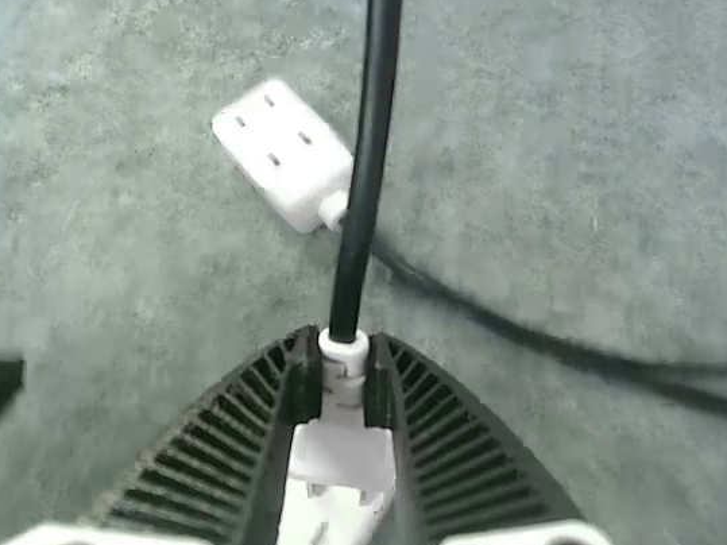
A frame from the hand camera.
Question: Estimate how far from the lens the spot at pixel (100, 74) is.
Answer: Close to 24 centimetres.

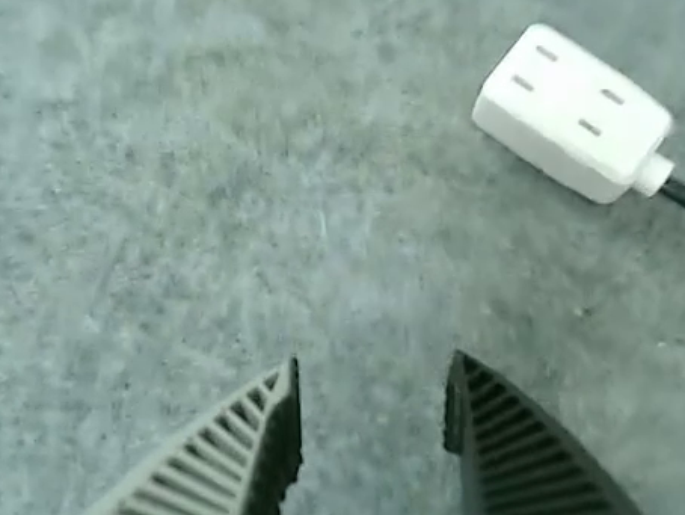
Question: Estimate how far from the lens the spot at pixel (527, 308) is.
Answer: Close to 19 centimetres.

